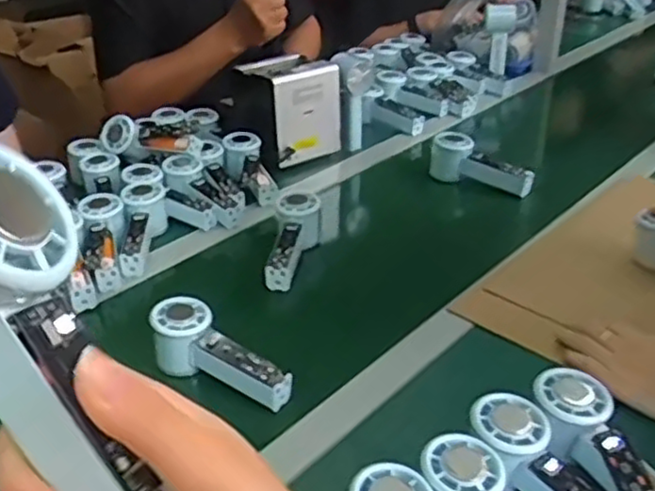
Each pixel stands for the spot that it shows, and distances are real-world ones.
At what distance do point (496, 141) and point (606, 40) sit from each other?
2.106 ft

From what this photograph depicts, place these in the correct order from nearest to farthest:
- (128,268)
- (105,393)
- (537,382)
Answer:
(105,393) → (537,382) → (128,268)

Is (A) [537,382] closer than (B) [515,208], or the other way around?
(A) [537,382]

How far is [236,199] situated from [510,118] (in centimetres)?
84.4

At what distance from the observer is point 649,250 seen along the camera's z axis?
2.737 ft

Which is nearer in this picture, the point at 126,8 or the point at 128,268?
the point at 128,268

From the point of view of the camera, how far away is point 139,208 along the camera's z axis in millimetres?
858

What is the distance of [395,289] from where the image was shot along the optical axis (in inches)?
48.22

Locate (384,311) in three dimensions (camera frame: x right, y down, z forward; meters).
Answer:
(0.101, 0.118, 1.247)

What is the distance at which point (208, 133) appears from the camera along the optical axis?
1095 mm

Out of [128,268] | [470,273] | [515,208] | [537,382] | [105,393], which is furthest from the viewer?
[470,273]

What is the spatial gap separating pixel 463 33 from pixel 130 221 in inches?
37.52

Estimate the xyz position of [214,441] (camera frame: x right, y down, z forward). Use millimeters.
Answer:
(-38, 65, 227)

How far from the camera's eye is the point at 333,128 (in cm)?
112.0

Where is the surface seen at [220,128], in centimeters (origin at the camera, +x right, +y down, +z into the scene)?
(-17.3, -18.8, 110.9)

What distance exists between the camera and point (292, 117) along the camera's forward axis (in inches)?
41.07

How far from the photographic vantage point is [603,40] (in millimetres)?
1975

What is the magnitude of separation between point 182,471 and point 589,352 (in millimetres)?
544

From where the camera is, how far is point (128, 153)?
0.994 metres

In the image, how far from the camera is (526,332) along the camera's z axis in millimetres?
721

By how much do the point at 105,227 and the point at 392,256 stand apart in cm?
55.0

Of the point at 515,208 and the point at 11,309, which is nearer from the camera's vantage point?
the point at 11,309

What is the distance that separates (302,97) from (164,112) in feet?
0.778
